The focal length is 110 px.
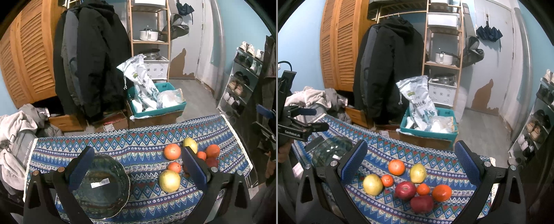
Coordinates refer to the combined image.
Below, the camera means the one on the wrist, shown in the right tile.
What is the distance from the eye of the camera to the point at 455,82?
2.725 feet

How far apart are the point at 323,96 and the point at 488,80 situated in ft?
6.633

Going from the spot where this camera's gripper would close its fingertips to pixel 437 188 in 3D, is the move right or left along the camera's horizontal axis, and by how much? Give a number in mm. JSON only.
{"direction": "right", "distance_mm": 86}

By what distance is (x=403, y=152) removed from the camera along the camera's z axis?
44.8 cm

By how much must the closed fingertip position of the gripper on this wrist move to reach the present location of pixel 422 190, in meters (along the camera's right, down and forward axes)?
(0.035, 0.226, 0.151)

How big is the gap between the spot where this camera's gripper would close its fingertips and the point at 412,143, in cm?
57.3

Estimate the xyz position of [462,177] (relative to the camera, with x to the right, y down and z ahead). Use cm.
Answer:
(21.0, 27.1, 33.5)

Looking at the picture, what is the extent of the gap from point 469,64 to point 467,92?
37.8cm

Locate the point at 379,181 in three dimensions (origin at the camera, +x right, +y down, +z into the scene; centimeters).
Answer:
(-10.4, 23.0, 28.3)

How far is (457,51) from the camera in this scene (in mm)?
859

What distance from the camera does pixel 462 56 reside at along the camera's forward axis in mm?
697

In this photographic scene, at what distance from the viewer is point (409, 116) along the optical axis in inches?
31.16

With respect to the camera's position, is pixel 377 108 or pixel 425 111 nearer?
pixel 425 111

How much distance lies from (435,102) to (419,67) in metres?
0.317

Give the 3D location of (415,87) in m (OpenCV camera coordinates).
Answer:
(0.026, -0.159, 0.685)

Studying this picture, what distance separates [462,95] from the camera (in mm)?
1060

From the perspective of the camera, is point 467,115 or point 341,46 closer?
point 341,46

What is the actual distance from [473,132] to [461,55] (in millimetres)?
901

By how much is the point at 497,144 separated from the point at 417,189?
3.825ft

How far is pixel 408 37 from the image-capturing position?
71.5 centimetres

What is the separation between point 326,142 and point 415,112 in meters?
0.573

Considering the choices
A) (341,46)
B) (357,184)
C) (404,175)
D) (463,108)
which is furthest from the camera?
(463,108)

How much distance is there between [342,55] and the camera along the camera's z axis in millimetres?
749

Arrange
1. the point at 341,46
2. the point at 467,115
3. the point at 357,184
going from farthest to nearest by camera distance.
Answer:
the point at 467,115 > the point at 341,46 > the point at 357,184

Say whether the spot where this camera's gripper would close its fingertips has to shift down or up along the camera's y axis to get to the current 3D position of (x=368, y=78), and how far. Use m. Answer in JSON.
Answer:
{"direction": "up", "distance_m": 0.259}

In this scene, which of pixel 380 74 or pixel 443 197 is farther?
pixel 380 74

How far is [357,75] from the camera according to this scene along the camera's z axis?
727 millimetres
